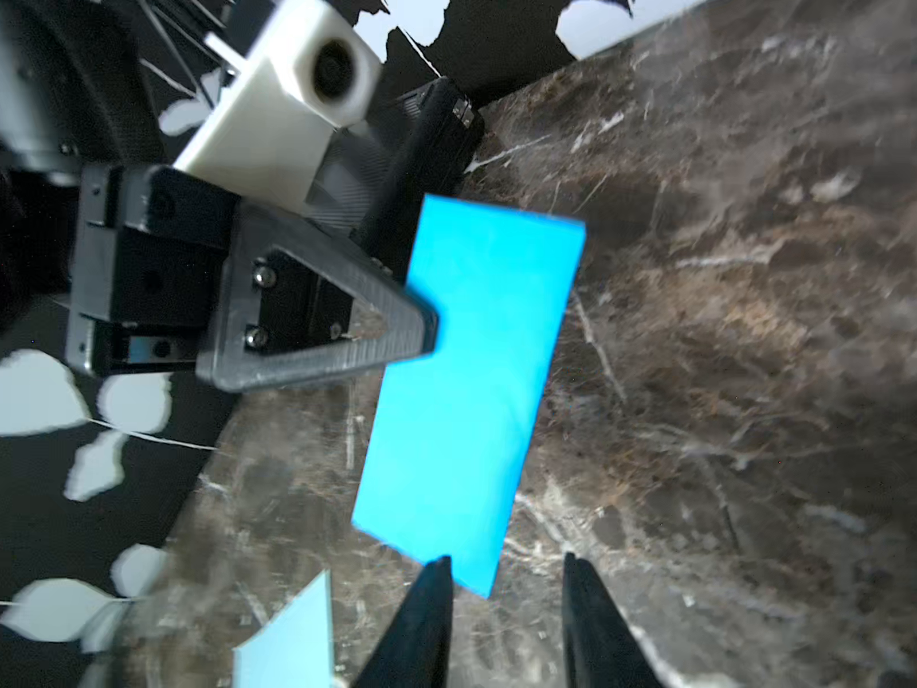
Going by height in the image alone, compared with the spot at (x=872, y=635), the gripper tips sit higher.
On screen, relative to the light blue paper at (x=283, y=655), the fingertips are higher.
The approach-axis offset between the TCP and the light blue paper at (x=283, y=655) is 9.9cm.
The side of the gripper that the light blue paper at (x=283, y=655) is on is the left.
